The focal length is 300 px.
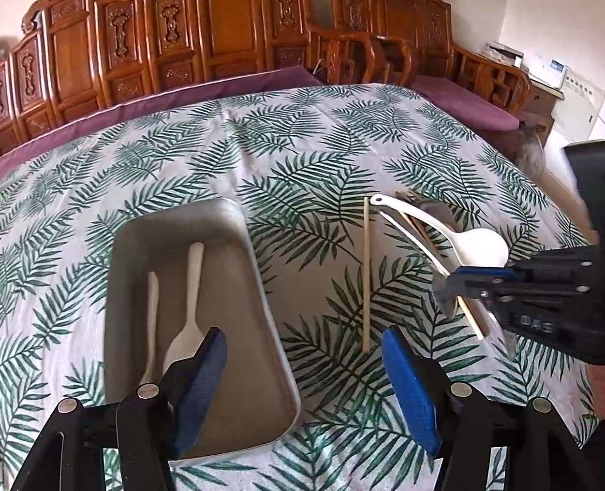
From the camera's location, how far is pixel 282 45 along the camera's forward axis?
3.508 ft

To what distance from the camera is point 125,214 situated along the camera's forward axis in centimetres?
33.0

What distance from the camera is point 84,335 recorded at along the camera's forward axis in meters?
0.218

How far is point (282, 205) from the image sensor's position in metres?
0.344

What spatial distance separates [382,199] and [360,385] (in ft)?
0.702

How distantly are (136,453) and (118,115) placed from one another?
1.156 metres

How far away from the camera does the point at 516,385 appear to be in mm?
195

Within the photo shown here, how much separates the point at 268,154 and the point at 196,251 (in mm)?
204

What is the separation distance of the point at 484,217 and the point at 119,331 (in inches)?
16.84

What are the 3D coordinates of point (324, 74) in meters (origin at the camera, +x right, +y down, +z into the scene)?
(0.085, -0.668, 1.025)

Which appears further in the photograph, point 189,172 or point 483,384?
point 189,172

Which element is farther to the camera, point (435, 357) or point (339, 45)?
point (339, 45)

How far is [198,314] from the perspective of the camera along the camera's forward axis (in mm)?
241

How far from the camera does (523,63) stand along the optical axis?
1202mm

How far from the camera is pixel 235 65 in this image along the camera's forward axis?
1.067 metres

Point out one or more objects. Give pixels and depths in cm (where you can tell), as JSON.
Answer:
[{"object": "grey tray", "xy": [267, 314]}, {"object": "plastic spoon", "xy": [194, 282], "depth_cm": 25.8}]

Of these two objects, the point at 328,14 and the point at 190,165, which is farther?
the point at 328,14

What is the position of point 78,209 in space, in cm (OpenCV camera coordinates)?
(-32.3, -5.5, 33.9)
